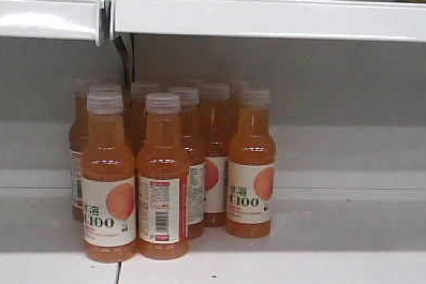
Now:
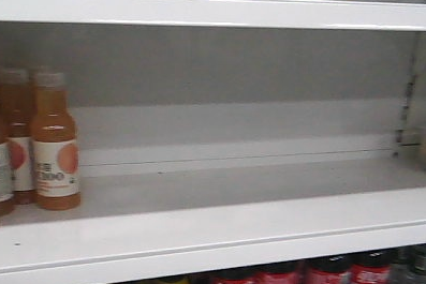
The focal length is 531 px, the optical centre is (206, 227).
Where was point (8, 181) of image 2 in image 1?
[201, 203]
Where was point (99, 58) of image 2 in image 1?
[302, 73]
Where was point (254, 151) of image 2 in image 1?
out of view
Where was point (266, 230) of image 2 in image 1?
out of view
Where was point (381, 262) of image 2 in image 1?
out of view
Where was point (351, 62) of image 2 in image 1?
out of view
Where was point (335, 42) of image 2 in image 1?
out of view
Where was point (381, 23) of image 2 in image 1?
out of view
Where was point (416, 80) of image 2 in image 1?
out of view
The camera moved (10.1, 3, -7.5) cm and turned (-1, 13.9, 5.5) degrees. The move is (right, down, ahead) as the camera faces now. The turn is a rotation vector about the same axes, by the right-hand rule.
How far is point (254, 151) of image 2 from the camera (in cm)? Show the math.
Match in image 1: out of view, so can't triangulate
Estimated depth ≈ 103.5 cm
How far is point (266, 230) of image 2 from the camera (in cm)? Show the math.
Match in image 1: out of view, so can't triangulate
Estimated depth ≈ 75.1 cm
